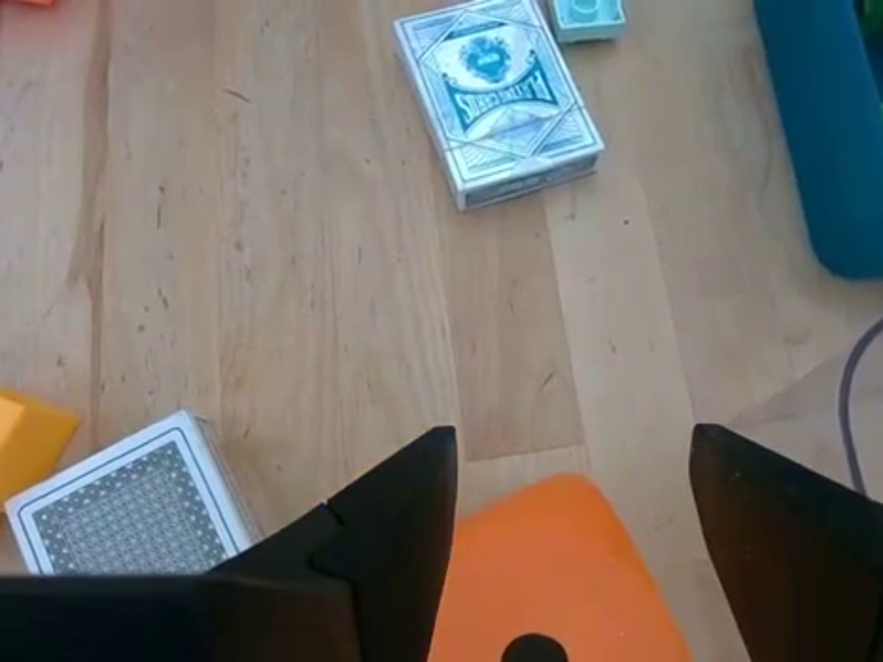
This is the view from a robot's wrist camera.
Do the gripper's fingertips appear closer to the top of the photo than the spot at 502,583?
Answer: Yes
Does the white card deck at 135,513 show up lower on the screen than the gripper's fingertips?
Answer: Yes
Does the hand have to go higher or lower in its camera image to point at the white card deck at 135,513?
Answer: Down
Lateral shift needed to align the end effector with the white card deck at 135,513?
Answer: Left 14.0 centimeters
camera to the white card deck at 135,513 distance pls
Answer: 20.7 centimeters
